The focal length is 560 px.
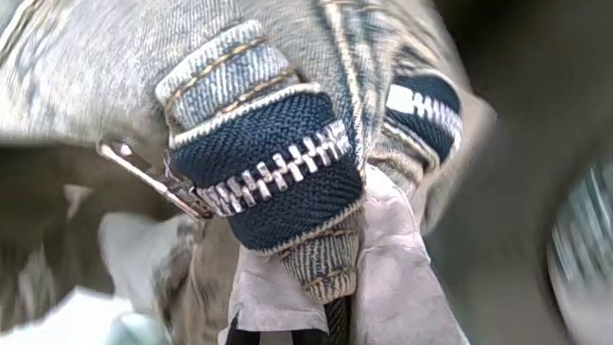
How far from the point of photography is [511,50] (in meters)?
0.271

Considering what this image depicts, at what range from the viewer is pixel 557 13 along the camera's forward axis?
0.241 m

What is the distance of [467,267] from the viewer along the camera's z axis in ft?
1.399

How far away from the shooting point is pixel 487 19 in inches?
10.89

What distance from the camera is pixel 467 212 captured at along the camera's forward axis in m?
0.378
